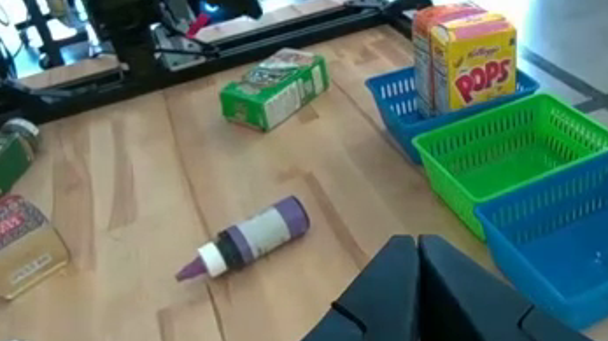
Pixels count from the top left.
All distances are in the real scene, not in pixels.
Between the spot at (540, 93) and the spot at (218, 247), the distance is 0.333 metres.
Between the spot at (183, 221) and the spot at (340, 203), the distance is 0.154 metres.
Between the spot at (544, 233) and the spot at (272, 198), the distance is 0.258 metres.
